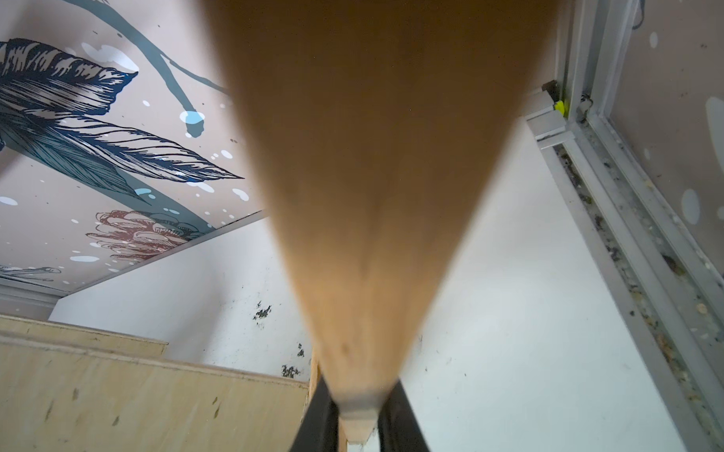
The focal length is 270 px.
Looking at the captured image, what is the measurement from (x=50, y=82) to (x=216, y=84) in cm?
17.8

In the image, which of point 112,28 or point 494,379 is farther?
point 112,28

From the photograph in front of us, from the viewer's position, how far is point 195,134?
1.120ft

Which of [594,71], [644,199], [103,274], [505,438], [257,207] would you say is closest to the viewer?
[505,438]

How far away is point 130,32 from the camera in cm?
24.6

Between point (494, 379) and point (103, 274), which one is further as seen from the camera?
point (103, 274)

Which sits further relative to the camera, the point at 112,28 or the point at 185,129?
the point at 185,129

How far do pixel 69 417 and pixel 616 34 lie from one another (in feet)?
1.401

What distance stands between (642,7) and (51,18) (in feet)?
1.605

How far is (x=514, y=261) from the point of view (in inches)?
8.67

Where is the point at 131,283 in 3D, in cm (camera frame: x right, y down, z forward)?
(-46.7, 10.8, 53.1)

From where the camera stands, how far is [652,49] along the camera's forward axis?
19.4 cm

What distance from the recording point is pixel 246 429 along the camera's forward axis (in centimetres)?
15.9

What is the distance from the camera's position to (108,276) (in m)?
0.649

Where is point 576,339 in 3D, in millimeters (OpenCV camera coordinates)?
(146, 72, 183)

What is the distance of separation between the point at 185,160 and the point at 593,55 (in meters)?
0.485

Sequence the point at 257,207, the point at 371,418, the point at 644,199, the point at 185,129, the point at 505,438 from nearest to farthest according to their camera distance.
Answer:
1. the point at 371,418
2. the point at 505,438
3. the point at 644,199
4. the point at 185,129
5. the point at 257,207

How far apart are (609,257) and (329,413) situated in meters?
0.239

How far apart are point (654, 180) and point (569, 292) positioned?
0.446 feet

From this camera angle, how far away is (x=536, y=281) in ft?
0.681

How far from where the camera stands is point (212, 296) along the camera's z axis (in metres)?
0.388

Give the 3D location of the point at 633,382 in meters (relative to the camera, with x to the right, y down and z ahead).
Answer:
(0.164, 0.088, 0.163)

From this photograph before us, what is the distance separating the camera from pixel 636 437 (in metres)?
0.154
